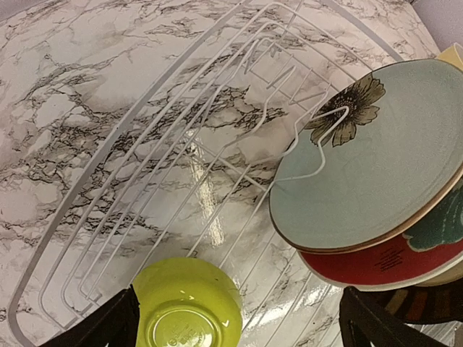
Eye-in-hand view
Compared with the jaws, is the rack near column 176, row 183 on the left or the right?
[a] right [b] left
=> b
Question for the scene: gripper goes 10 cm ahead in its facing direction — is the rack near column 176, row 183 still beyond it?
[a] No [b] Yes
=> b
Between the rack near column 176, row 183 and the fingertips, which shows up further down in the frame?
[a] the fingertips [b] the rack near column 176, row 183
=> a
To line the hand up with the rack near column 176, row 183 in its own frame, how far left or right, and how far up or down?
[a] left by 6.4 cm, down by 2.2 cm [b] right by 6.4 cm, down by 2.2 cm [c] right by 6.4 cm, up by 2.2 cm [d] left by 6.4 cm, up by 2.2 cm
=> a
